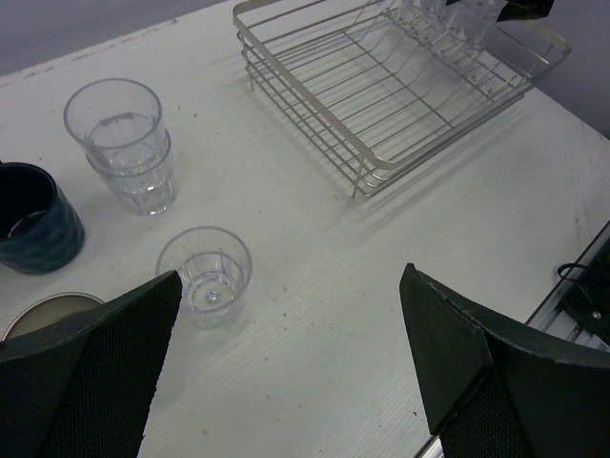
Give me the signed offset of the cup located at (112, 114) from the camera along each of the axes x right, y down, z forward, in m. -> (-0.201, -0.118, 0.373)
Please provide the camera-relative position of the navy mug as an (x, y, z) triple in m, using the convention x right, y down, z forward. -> (-0.246, -0.005, 0.335)
